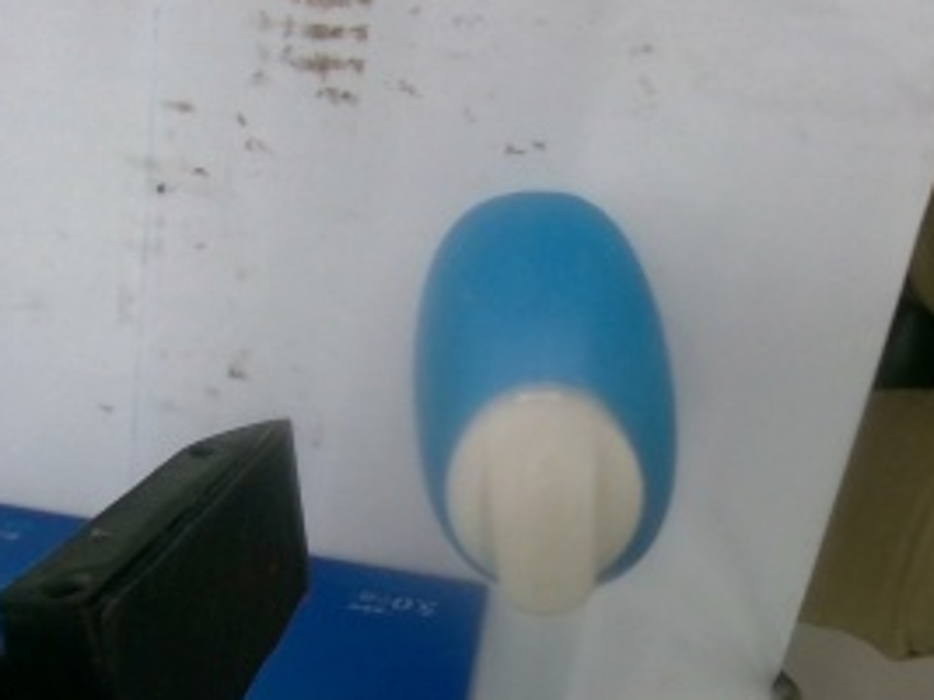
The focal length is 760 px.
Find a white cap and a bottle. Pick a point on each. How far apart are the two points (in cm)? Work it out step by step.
White cap: at (543, 498), depth ≈ 11.6 cm
Bottle: at (543, 358), depth ≈ 13.5 cm
Offset in the image plane ≈ 2.2 cm
Depth offset = 13.5 − 11.6 = 1.9 cm
Straight-line distance = √(offset in the image plane² + depth offset²) = √(2.2² + 1.9²) = 2.9 cm
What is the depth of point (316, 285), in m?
0.302
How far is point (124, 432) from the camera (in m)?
0.317
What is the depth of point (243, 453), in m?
0.086
